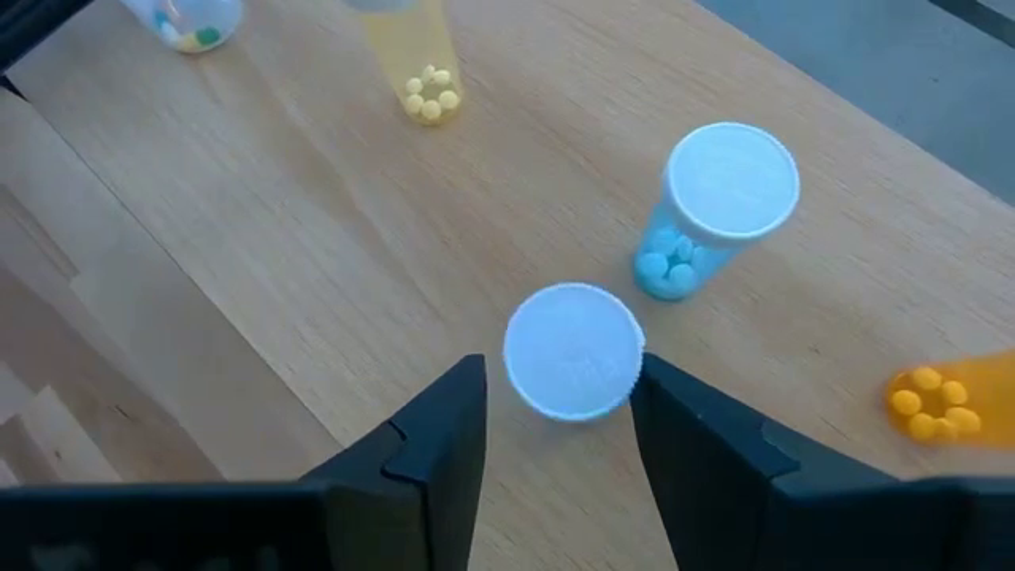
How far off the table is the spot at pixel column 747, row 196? Its height is 6.2 cm.
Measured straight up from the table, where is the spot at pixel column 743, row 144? It's 6.1 cm up.
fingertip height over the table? The drop is 4.7 cm.
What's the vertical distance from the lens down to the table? The camera is at 15.8 cm.
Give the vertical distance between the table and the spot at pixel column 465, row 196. Its height is 0.0 cm.
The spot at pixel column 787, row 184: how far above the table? It's 6.1 cm up.
